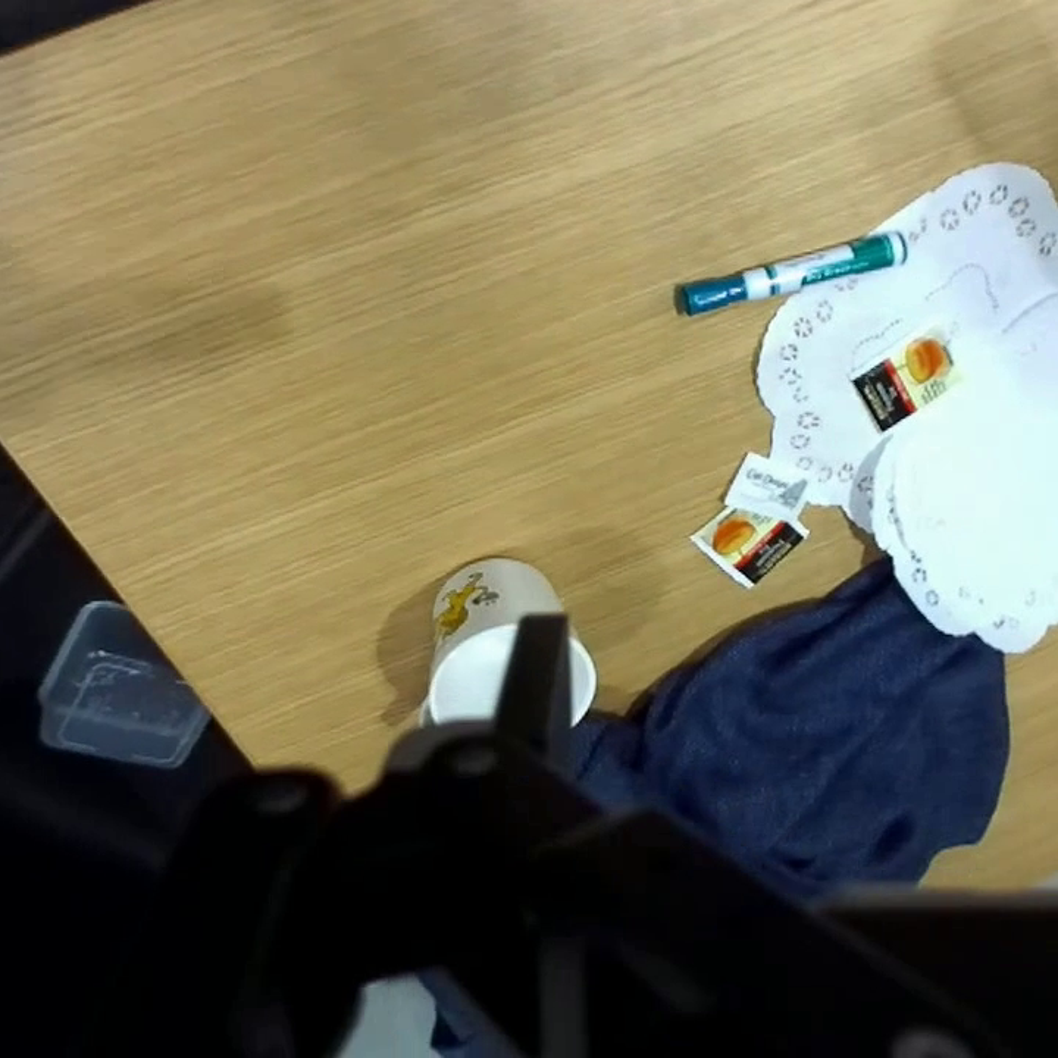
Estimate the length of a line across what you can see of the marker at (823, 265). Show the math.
True size ≈ 13.4 cm
Opposite edges: (675, 305), (905, 244)
Size in the image = sqrt((905 - 675)^2 + (305 - 244)^2) = 238 px
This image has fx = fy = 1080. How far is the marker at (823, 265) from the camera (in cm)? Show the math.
Distance = focal length * true size / size in the image = 1080 * 13.4 / 238 = 60.8 cm
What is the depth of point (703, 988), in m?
0.08
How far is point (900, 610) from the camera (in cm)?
73.3
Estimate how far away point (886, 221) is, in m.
0.61
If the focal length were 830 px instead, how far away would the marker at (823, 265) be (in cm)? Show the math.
Distance = focal length * true size / size in the image = 830 * 13.4 / 238 = 46.7 cm
